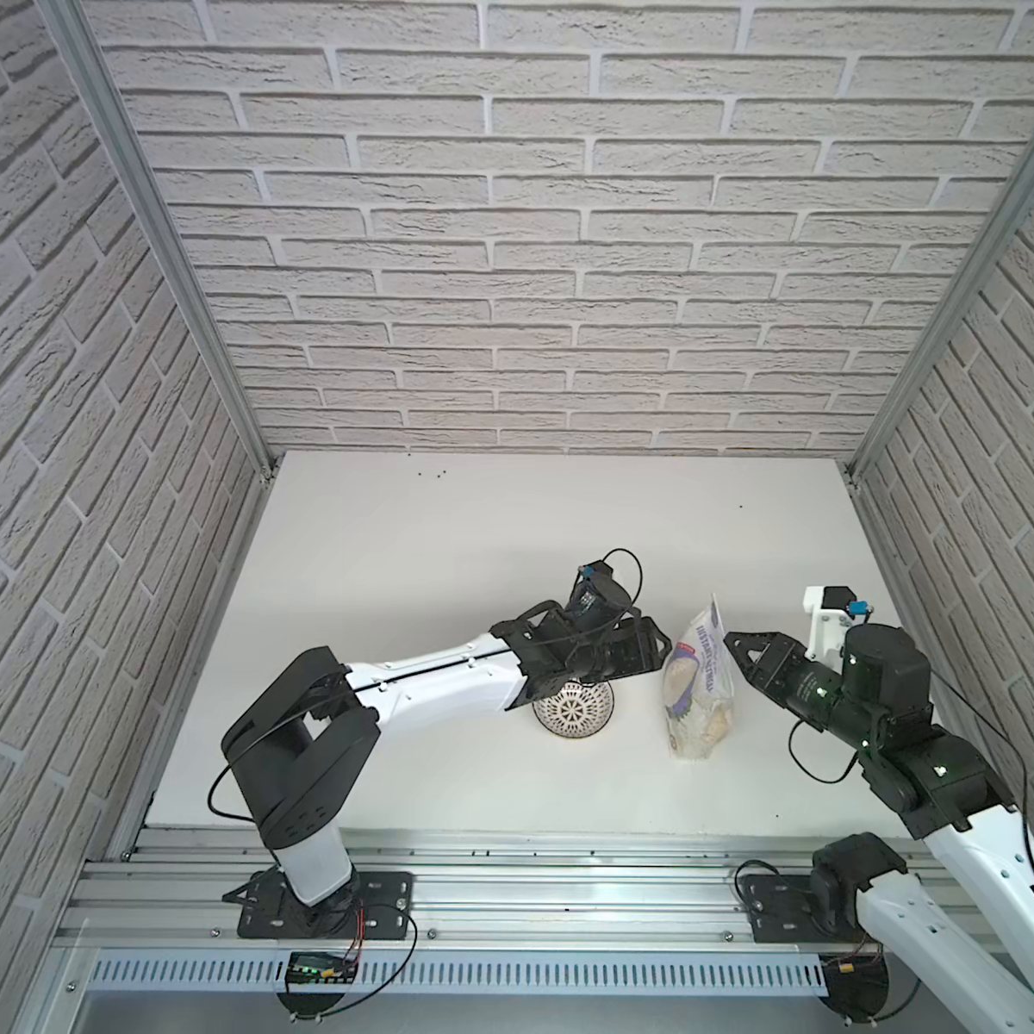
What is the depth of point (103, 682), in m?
0.80
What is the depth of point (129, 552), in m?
0.85
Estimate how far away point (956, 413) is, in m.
0.99
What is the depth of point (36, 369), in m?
0.68
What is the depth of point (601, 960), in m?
0.72
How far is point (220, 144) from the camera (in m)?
0.83
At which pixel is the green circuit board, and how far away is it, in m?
(302, 968), 0.732 m
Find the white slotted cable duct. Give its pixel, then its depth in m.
(238, 973), 0.710 m
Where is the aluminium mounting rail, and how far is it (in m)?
(563, 906), 0.759 m
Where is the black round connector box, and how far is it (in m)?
(854, 981), 0.709 m
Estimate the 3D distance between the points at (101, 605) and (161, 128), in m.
0.62
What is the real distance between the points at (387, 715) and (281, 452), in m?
0.91
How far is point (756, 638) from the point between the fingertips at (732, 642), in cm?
5.1
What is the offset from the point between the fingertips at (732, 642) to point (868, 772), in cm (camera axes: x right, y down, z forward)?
5.9, 8.0, -19.6
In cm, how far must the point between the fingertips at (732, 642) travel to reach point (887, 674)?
22.3
